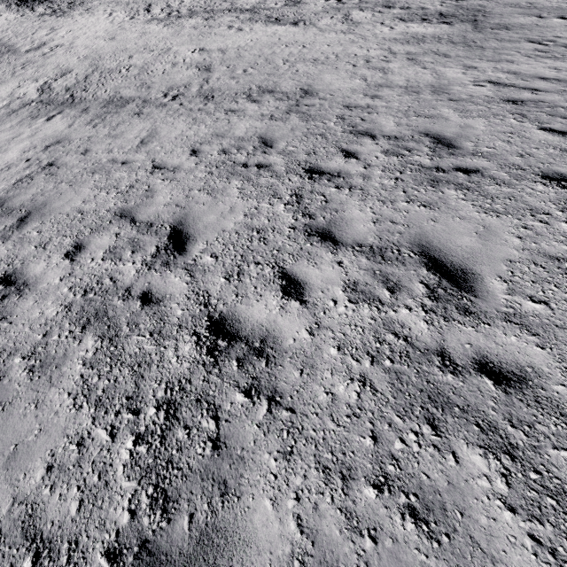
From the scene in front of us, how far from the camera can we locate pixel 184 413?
2707 mm

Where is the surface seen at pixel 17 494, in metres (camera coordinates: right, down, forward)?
(-2.23, 1.77, 2.37)

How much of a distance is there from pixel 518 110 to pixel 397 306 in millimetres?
7056

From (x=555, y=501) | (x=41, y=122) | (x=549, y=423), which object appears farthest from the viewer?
(x=41, y=122)

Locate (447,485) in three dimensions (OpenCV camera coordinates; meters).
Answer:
(1.20, 1.48, 2.07)

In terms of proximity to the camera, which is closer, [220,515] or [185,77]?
[220,515]

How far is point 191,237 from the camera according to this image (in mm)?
4848

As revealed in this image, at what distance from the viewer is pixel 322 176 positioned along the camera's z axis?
5.77 m

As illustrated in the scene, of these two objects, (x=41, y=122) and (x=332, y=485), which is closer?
(x=332, y=485)

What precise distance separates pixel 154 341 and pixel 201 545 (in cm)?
204

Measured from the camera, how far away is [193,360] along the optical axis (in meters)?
3.13

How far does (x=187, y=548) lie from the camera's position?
2.00 m

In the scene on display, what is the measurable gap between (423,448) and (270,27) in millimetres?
23504

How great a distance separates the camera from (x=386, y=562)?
183cm

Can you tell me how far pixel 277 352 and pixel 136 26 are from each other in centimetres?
3512

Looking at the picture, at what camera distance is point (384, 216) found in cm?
454

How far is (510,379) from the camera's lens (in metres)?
2.56

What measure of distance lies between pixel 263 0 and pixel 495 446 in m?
35.2

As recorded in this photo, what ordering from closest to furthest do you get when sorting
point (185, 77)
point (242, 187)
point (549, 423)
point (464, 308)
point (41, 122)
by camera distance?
point (549, 423) < point (464, 308) < point (242, 187) < point (41, 122) < point (185, 77)

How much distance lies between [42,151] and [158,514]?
12.1m

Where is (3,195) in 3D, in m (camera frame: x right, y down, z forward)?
(-7.28, -2.29, 7.36)

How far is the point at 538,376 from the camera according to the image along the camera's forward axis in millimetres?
2547
